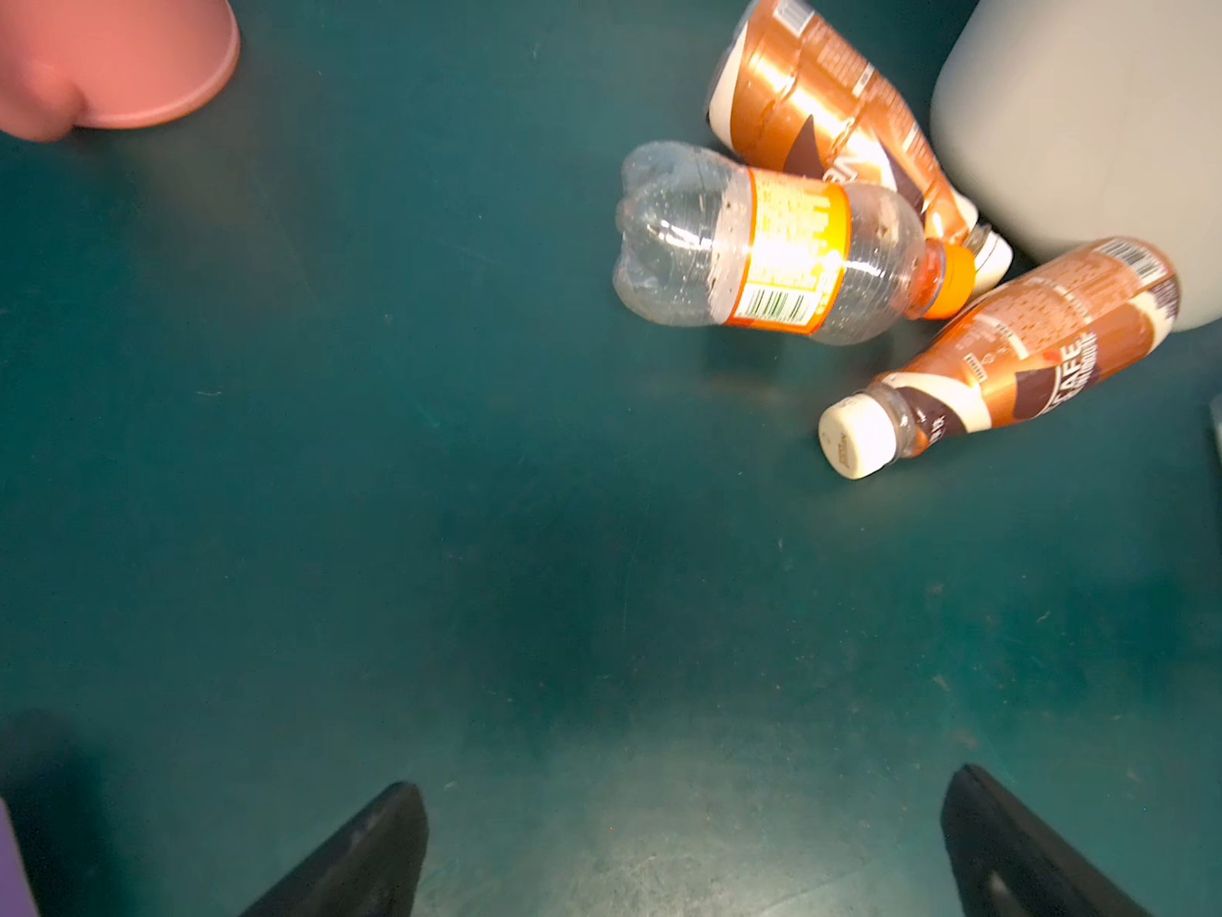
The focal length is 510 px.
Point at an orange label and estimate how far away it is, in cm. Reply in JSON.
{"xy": [802, 212], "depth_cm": 19.4}
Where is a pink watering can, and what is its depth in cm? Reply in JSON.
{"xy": [155, 62], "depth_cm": 19.7}
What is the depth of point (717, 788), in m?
0.193
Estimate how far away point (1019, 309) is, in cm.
21.5
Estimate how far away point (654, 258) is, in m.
0.192
